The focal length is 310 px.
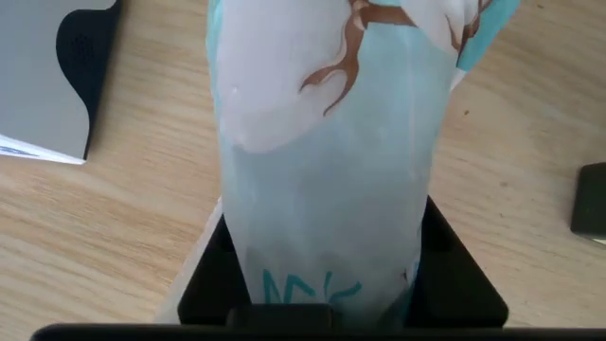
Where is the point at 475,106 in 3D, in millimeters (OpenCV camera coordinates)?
(85, -34, 153)

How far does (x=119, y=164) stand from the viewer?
6.56 inches

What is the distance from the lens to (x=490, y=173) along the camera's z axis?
15.0 centimetres

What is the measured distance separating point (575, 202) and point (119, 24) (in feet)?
0.824

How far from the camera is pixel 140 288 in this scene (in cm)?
16.1

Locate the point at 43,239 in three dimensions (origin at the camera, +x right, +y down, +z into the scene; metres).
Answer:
(-0.139, 0.035, 0.165)

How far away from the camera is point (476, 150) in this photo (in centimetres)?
15.1

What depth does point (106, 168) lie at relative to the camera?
167mm

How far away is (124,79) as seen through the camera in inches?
6.71

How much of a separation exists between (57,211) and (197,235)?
3.12 inches

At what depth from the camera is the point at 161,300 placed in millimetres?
160

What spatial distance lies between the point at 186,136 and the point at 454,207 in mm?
141

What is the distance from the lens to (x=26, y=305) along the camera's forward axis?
16.3 centimetres

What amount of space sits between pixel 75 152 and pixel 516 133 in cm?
21.7

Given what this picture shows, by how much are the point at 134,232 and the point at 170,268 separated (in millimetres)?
27

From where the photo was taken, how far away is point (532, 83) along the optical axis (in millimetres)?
150

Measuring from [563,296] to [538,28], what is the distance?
12.8 cm

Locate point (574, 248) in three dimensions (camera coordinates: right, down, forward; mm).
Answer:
(126, 34, 144)
